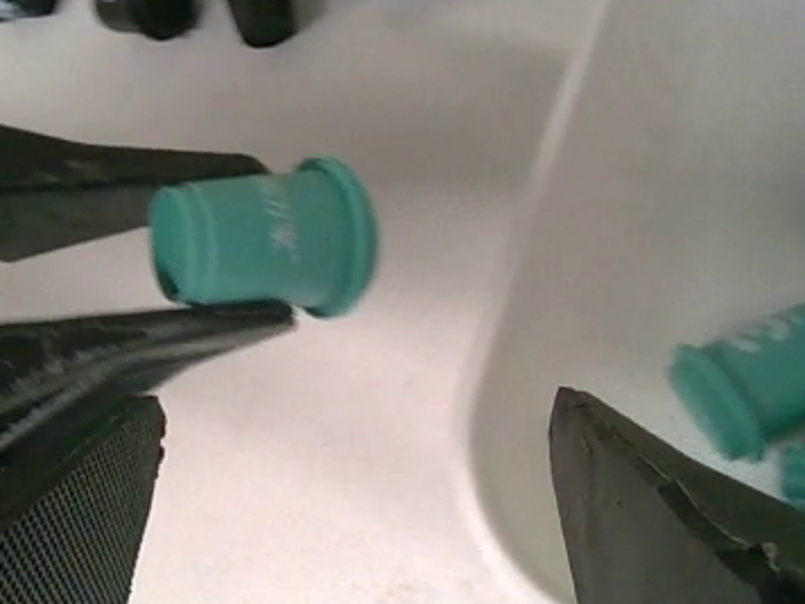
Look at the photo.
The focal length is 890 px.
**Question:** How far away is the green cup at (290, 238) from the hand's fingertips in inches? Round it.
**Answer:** 2 inches

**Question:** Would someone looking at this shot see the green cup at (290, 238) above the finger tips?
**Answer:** yes

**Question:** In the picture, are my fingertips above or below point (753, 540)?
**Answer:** above

